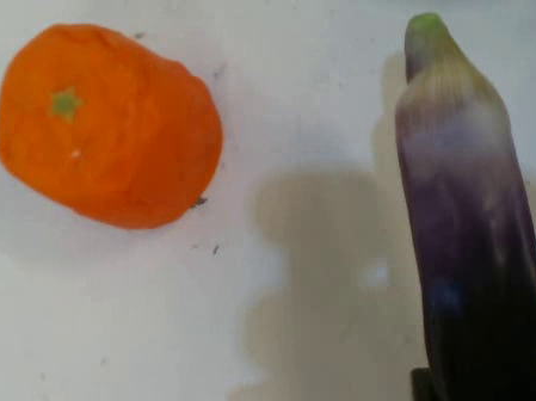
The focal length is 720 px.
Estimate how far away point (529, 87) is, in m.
0.238
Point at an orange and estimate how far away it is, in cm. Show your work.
Location: (109, 125)
Endpoints: (68, 206), (146, 49)
Apparent size = √((146 − 68)² + (206 − 49)²) = 175 px
True size ≈ 5.2 cm
Depth = focal length × true size / apparent size = 720 × 5.2 / 175 = 21.4 cm
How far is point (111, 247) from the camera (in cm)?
26.0
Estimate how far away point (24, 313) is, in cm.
26.5
